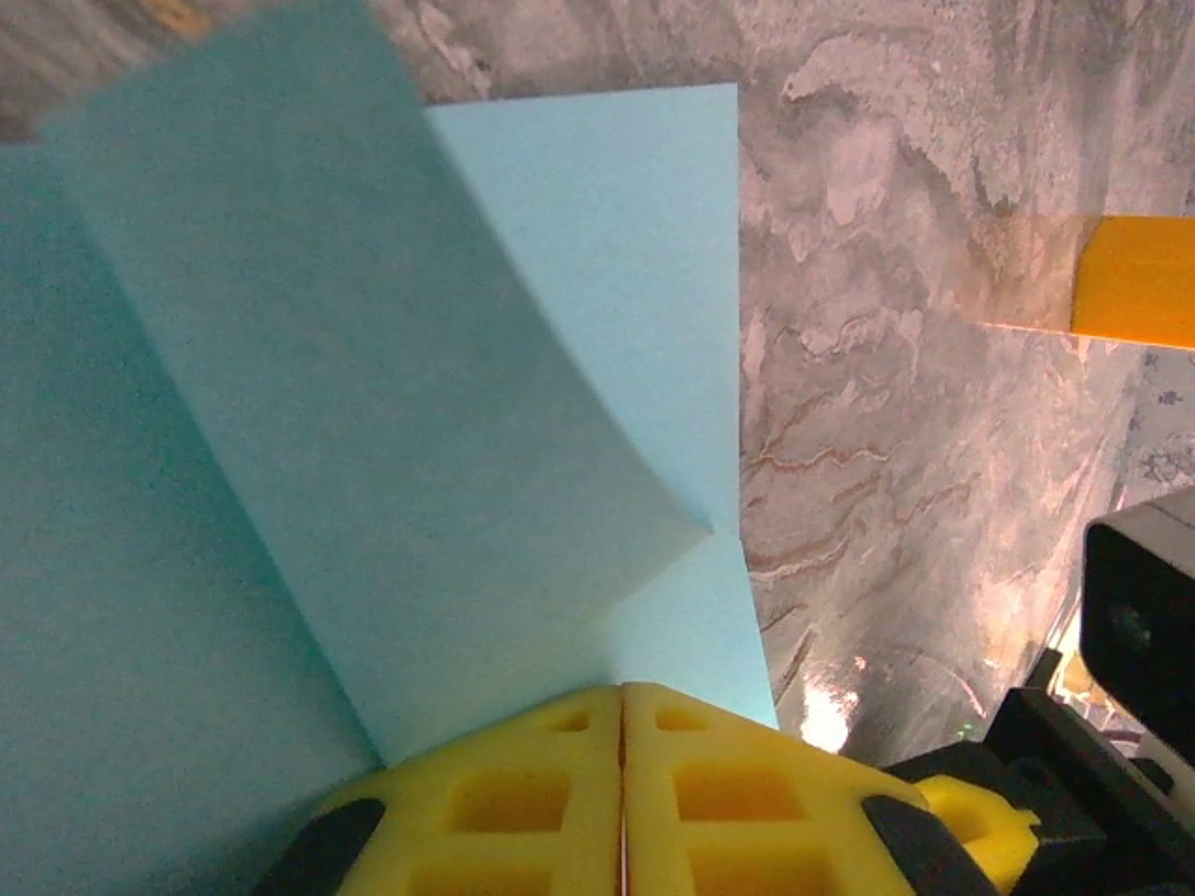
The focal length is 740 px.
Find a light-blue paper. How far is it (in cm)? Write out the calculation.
Pixel: (370, 372)
Opposite edges: (387, 43), (387, 762)
Apparent size = 762 - 43 = 719 px
True size: about 6.2 cm
Depth = focal length * true size / apparent size = 740 * 6.2 / 719 = 6.4 cm
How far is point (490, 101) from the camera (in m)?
0.06
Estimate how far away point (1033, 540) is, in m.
0.32
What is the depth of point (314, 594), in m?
0.06
